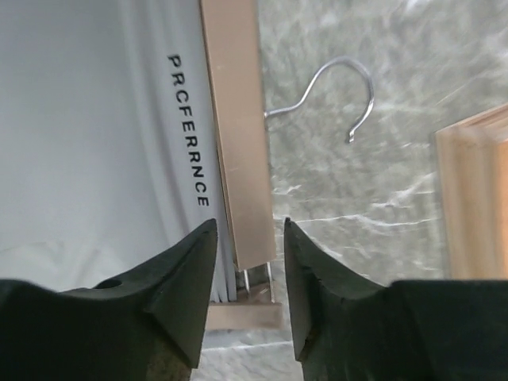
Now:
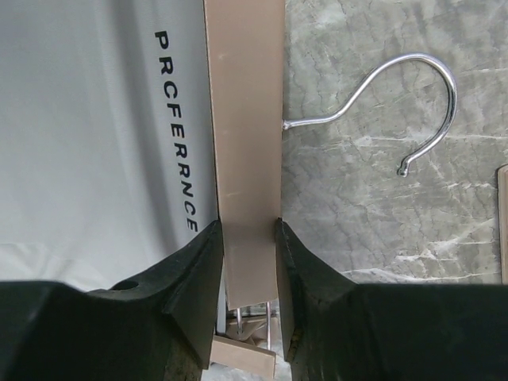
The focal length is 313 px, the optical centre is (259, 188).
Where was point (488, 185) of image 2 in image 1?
[430, 145]
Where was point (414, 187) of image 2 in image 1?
[382, 145]
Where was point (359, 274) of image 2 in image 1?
[346, 220]
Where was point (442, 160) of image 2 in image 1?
[399, 125]
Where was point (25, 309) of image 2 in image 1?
on the gripper
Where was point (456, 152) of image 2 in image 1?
[407, 119]
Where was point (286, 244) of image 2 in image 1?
on the gripper
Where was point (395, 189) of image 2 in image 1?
[370, 146]
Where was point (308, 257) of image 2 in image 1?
on the gripper
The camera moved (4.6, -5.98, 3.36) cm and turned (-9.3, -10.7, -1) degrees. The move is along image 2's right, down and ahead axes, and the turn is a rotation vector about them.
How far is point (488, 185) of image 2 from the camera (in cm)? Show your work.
Same point in image 1: (430, 145)
Lens distortion: small
Corrected for the turn = (430, 145) rotated by (9.3, 10.7, 1) degrees = (526, 86)
Shift in y = 86 − 185 = -99 px
Pixels from centre = 86 − 188 = -102 px
Depth = (focal length × move down − pixels from centre × move ahead) / shift = (313 × (-5.98) − (-102) × 3.36) / (-99) = (-1871.74 − (-342.72)) / (-99) = -1529.02 / (-99) = 15.4 cm
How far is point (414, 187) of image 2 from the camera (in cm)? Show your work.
Same point in image 1: (382, 145)
Lens distortion: small
Corrected for the turn = (382, 145) rotated by (9.3, 10.7, 1) degrees = (464, 87)
Shift in y = 87 − 187 = -100 px
Pixels from centre = 87 − 188 = -101 px
Depth = (focal length × move down − pixels from centre × move ahead) / shift = (313 × (-5.98) − (-101) × 3.36) / (-100) = (-1871.74 − (-339.36)) / (-100) = -1532.38 / (-100) = 15.3 cm
